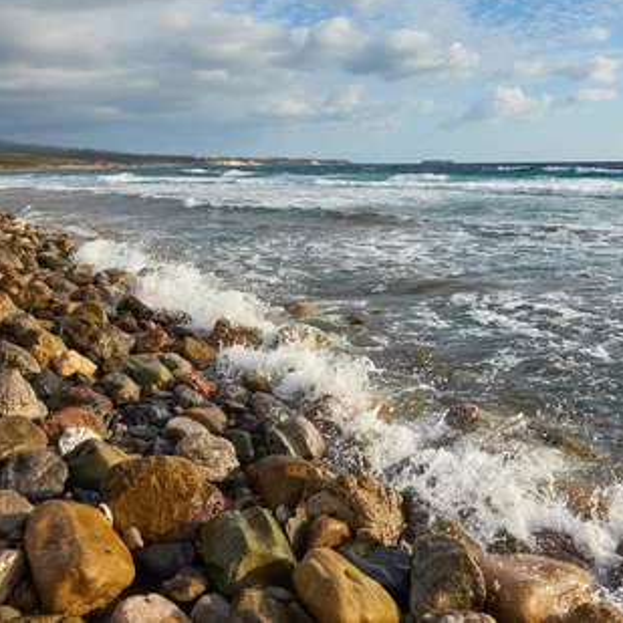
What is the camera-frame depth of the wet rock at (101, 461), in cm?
354.3
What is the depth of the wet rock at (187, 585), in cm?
281.4
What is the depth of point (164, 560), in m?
3.04
